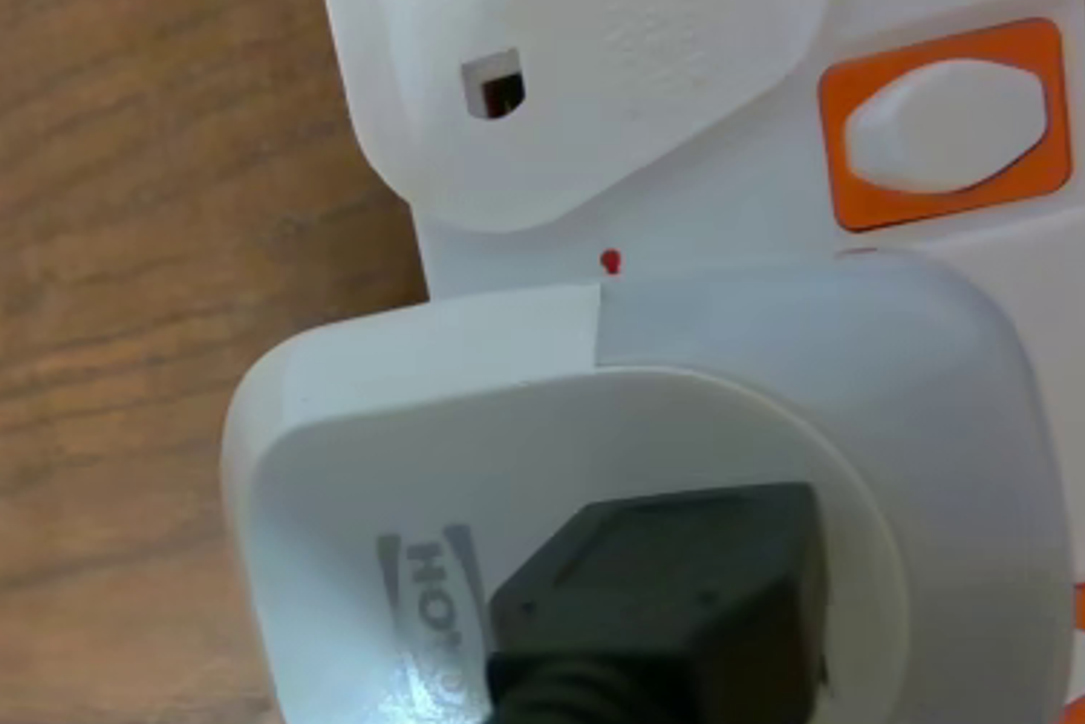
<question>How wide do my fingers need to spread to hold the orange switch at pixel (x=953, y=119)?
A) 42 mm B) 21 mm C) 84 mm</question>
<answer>B</answer>
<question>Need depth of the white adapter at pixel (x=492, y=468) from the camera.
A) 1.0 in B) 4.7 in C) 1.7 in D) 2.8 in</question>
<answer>D</answer>
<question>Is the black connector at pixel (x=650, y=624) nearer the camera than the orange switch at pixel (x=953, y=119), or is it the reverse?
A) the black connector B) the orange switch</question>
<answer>A</answer>
